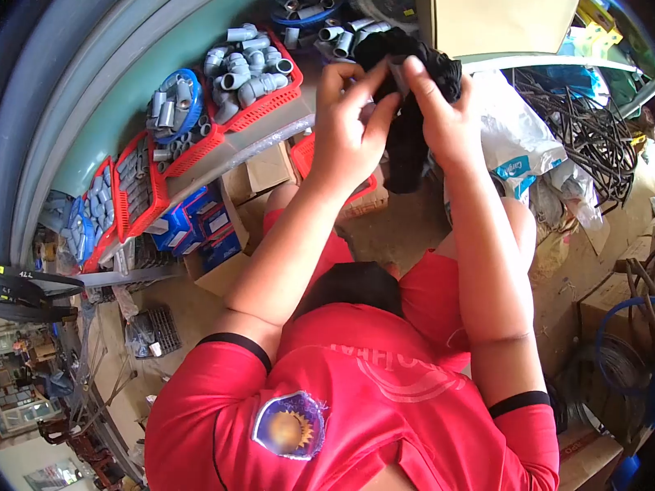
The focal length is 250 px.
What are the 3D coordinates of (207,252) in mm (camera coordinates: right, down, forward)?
(-543, 31, 1049)

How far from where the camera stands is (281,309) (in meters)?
0.338

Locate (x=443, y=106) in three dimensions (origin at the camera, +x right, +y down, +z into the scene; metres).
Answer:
(0.105, -0.125, 0.184)

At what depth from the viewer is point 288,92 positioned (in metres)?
0.425

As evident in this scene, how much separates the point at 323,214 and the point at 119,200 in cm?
65.0

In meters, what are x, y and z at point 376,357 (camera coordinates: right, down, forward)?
(0.060, 0.135, 0.279)

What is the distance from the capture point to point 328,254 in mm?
578

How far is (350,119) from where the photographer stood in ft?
0.708

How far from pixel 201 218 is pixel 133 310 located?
0.886 meters

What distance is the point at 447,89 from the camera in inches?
6.97

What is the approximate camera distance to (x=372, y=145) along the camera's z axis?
9.20 inches

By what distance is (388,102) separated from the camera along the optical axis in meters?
0.216

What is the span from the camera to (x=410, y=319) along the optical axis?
1.326ft

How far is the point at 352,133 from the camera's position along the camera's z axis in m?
0.223

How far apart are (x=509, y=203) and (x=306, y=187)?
29.7cm
